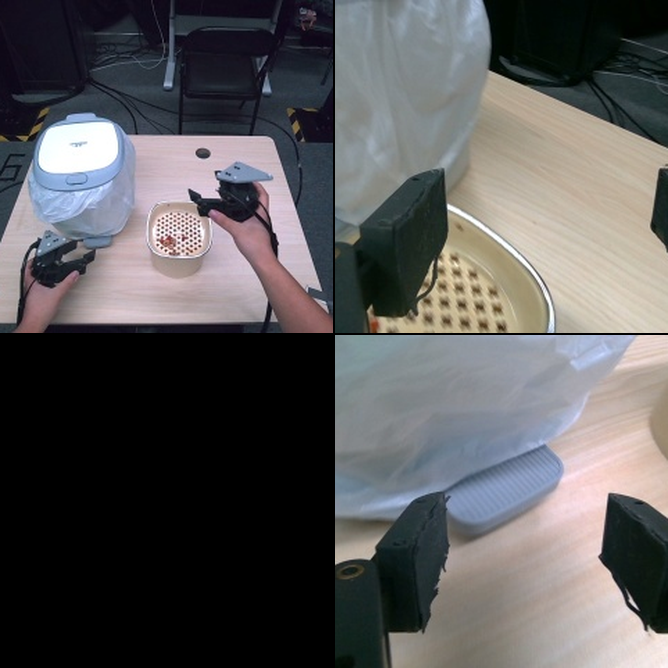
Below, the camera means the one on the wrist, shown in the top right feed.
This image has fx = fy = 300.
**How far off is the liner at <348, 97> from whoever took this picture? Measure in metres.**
0.221 m.

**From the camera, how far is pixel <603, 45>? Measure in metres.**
1.885 m.

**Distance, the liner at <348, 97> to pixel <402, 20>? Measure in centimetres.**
6.7 cm.

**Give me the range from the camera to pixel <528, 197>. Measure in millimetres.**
389 mm.

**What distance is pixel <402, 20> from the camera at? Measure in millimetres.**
213 mm.

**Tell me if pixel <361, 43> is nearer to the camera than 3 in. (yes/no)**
No.

